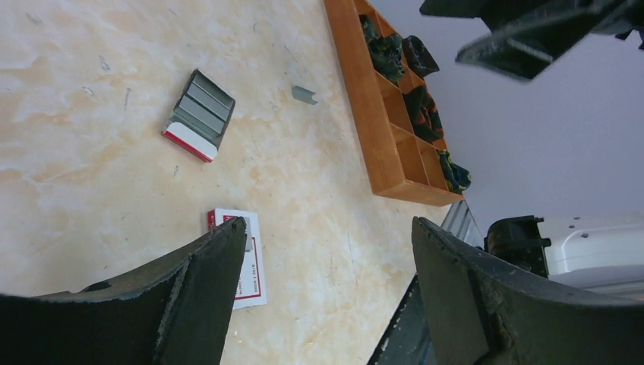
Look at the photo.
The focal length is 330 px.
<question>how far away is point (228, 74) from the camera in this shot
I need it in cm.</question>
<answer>30.2 cm or so.</answer>
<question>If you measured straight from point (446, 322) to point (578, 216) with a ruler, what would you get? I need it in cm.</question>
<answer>76.2 cm or so.</answer>
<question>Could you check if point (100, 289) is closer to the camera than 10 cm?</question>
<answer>Yes.</answer>
